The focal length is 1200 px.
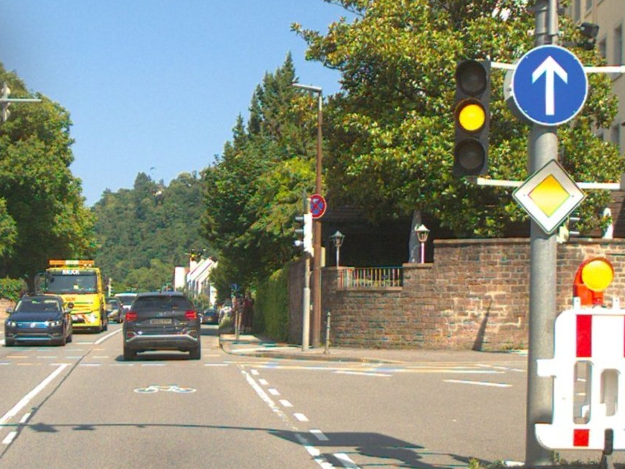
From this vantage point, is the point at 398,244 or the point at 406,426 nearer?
the point at 406,426

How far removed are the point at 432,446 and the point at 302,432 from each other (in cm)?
154

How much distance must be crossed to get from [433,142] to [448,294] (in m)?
3.64

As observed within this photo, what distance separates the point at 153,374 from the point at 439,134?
11837 millimetres

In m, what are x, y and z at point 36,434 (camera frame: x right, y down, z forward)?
(-2.94, 2.03, 12.57)

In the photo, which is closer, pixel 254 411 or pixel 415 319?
pixel 254 411

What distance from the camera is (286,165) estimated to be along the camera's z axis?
4588 cm

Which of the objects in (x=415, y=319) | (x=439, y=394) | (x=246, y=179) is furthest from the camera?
(x=246, y=179)

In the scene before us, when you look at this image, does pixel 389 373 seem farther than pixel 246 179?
No

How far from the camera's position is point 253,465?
10.7m

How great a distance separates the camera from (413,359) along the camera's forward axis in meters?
25.2

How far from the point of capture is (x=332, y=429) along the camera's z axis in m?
13.5

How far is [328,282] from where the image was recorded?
31.9 meters

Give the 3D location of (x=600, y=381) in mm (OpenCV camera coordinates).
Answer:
(4660, 2282, 20059)

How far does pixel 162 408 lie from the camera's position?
50.5 feet

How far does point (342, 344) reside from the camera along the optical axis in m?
30.8

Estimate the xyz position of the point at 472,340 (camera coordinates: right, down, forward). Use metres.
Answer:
(3.75, 2.39, 28.76)

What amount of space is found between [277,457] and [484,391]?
7.63 meters

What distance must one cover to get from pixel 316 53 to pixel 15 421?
2214cm

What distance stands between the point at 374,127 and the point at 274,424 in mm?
17742

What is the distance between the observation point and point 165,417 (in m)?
14.4

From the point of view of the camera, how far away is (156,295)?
26.7m

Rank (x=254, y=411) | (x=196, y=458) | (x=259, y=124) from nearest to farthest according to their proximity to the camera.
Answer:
(x=196, y=458) < (x=254, y=411) < (x=259, y=124)
